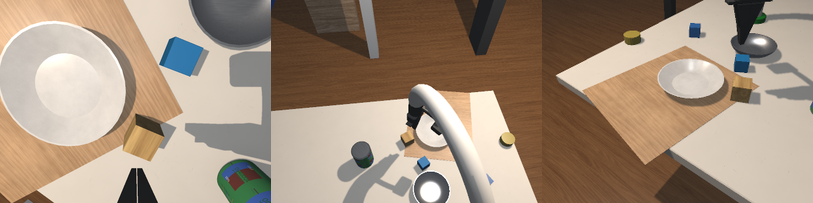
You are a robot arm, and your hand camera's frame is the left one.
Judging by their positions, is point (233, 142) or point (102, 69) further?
point (233, 142)

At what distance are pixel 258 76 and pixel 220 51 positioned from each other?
7.1 cm

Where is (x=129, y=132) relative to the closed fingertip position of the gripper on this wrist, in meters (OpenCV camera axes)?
(-0.011, -0.013, 0.108)

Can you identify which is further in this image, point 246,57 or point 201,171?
point 201,171

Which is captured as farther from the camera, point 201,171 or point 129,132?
point 201,171

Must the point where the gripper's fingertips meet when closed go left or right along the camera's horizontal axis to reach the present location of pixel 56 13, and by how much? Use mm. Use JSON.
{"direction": "left", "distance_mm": 106}

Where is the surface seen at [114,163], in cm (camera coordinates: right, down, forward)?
(-3.7, 10.8, 28.2)

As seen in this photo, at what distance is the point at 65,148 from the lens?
0.891 feet

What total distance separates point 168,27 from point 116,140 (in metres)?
0.191

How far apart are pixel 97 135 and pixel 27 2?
0.658 feet

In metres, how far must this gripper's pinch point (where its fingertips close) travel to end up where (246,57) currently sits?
0.226

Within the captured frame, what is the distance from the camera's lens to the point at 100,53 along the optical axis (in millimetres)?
212

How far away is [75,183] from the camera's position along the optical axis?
0.962 feet

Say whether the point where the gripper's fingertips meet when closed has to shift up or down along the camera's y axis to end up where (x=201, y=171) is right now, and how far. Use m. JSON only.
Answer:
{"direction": "down", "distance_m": 0.067}

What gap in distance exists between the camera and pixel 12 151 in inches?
10.70

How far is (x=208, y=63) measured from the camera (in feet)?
0.772

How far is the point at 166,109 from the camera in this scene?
253mm

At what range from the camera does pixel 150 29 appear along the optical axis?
221 millimetres

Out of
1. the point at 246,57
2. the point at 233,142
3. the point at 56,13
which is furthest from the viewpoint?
the point at 233,142

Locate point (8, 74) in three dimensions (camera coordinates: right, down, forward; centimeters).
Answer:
(-17.2, -3.6, 21.6)

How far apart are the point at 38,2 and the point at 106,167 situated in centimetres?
27.0

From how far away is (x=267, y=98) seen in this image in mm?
251

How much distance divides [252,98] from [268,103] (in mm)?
28

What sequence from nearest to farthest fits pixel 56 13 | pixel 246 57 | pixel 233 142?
pixel 56 13
pixel 246 57
pixel 233 142

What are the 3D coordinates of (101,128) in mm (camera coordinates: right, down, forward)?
(-51, 41, 239)

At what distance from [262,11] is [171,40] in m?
0.126

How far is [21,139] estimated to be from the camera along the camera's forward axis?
26.6 centimetres
